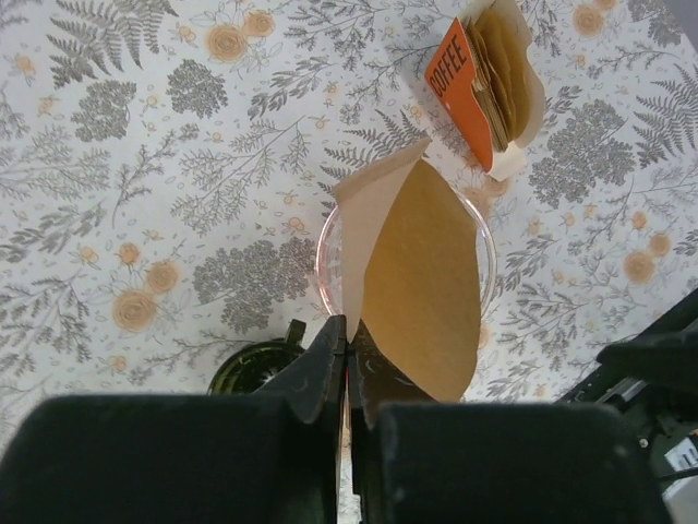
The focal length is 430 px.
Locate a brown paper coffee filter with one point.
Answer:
[421,278]

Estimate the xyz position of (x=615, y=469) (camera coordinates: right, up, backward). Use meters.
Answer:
(0.019, -0.015, -0.031)

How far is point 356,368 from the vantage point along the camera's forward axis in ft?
0.305

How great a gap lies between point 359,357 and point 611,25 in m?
0.611

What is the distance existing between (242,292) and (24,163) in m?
0.241

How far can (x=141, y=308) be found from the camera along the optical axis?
41.2 centimetres

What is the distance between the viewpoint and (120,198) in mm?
415

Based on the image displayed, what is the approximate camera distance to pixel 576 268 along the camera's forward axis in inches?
19.25

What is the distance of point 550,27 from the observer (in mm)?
501

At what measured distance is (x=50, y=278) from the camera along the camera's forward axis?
0.401 m

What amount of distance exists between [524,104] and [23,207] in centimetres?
49.5

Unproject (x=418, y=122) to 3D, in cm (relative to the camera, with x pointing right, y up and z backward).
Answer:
(7.5, 15.8, -46.9)

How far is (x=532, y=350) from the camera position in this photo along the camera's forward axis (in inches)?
18.68

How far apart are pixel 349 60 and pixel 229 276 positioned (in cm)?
26.5

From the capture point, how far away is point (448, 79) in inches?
16.19

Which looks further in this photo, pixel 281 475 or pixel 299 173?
pixel 299 173

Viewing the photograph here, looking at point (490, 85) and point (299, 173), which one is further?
point (299, 173)

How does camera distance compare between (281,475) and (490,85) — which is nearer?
(281,475)

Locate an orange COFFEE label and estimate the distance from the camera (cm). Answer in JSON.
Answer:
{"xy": [460, 90], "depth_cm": 40.2}
